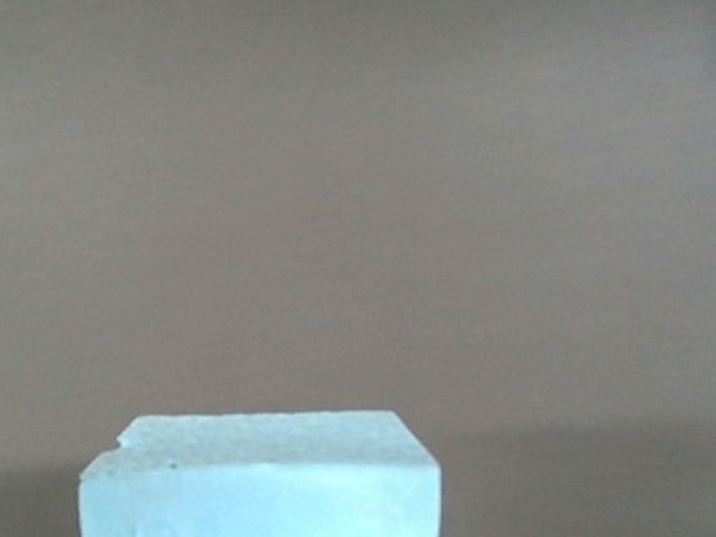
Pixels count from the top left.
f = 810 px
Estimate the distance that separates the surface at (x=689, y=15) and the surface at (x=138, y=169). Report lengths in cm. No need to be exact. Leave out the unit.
25
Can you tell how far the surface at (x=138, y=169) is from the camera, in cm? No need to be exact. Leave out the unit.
36
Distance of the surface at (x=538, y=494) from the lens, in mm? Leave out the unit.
367
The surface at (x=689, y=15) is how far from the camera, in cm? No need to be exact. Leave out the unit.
37
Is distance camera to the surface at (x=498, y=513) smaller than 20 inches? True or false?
True
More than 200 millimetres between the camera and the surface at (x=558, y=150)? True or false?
True
